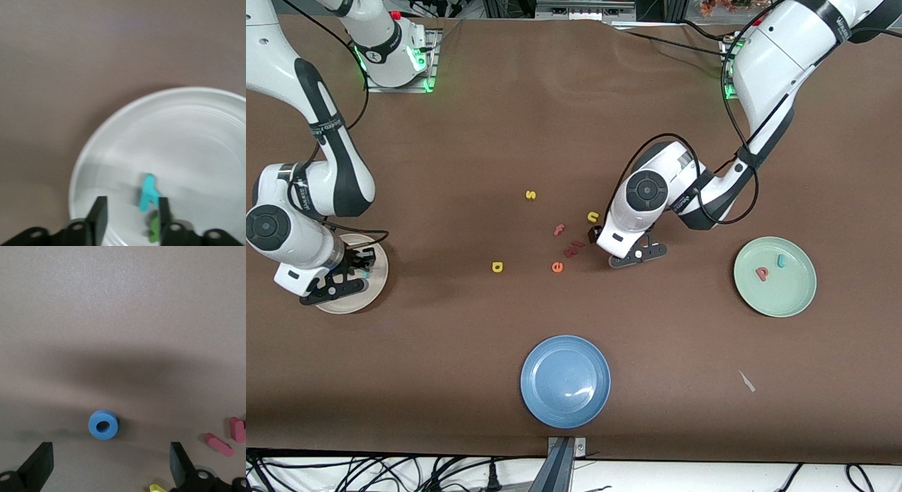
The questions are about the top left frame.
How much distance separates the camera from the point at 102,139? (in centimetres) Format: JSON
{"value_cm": 17.8}
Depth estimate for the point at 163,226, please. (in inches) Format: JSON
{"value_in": 4.7}
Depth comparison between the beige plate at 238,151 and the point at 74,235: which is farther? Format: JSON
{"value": "beige plate at 238,151"}
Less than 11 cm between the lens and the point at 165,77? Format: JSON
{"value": false}
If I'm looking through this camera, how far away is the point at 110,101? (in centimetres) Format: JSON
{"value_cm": 19.1}
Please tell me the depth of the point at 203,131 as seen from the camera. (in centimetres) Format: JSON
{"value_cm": 18.5}
